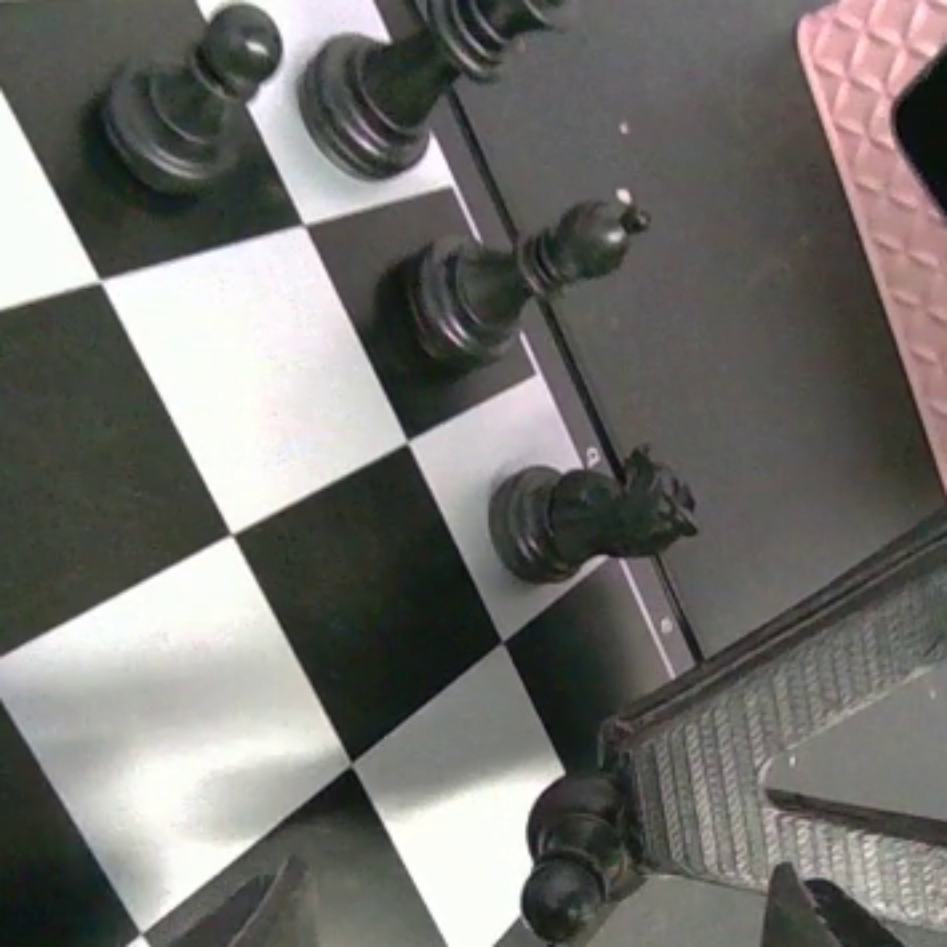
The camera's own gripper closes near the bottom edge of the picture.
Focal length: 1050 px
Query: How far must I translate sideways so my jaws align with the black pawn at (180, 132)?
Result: 1.6 inches to the left
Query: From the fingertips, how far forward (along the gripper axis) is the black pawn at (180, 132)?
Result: 2.1 inches
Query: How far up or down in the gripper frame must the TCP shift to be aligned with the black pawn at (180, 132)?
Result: 2.6 inches up
